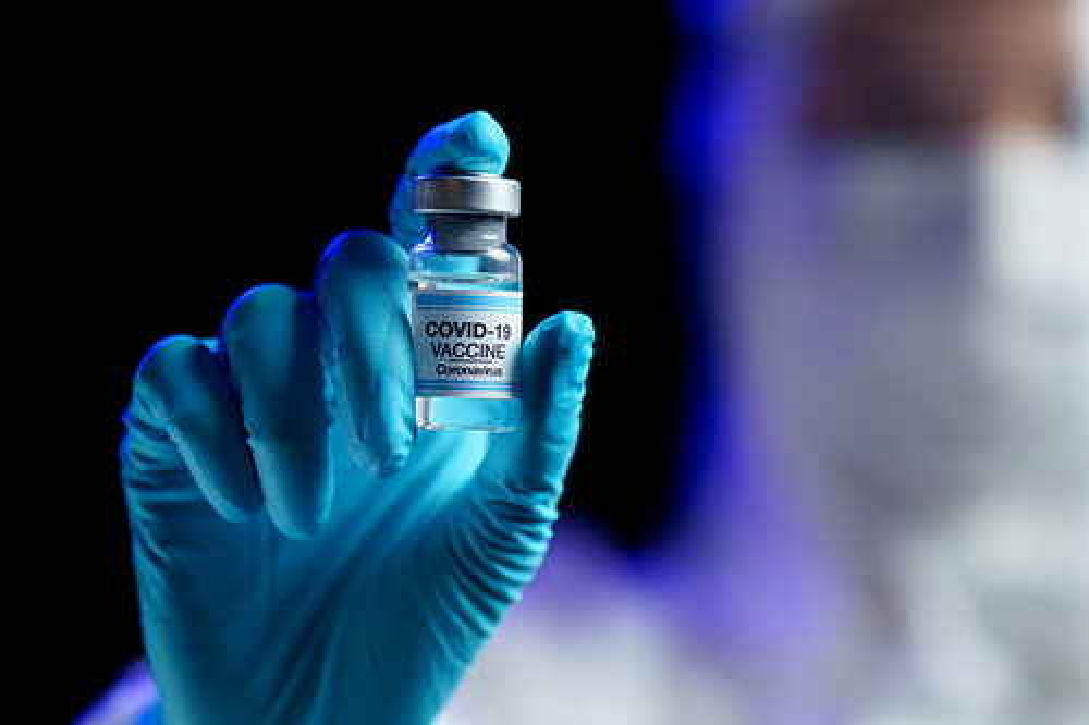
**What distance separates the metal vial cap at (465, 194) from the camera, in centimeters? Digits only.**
26.8

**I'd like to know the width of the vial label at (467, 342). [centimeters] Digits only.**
2.4

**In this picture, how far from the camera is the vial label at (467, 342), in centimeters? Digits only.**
26.8

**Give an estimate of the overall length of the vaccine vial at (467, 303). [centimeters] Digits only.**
4.9

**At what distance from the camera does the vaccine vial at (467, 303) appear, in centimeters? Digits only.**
26.8

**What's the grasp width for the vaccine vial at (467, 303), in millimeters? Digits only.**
21

